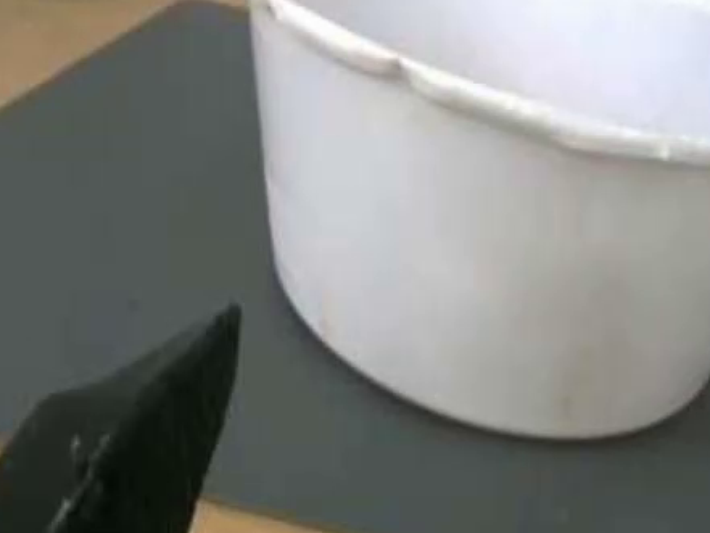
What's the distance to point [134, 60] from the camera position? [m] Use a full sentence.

In camera coordinates, point [134, 60] has a depth of 0.50 meters.

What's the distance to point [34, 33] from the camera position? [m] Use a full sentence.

In camera coordinates, point [34, 33] has a depth of 0.52 meters.

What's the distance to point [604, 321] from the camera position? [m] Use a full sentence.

In camera coordinates, point [604, 321] has a depth of 0.23 meters.

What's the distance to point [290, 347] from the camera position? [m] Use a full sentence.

In camera coordinates, point [290, 347] has a depth of 0.29 meters.

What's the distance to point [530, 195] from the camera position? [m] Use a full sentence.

In camera coordinates, point [530, 195] has a depth of 0.21 meters.

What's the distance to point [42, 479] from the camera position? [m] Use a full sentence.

In camera coordinates, point [42, 479] has a depth of 0.09 meters.

